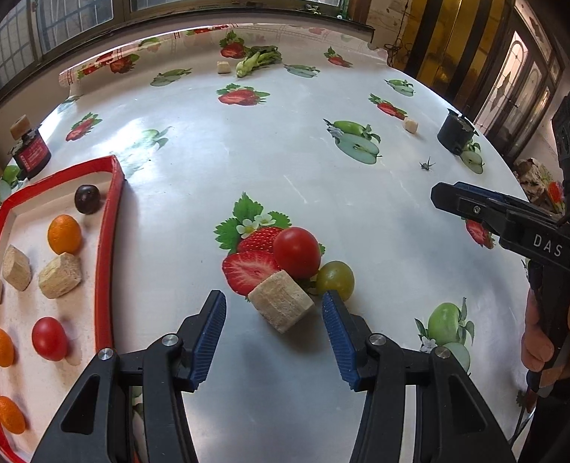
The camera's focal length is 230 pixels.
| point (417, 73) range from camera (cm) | 98.6 |
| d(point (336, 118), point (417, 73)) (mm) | 1296 |
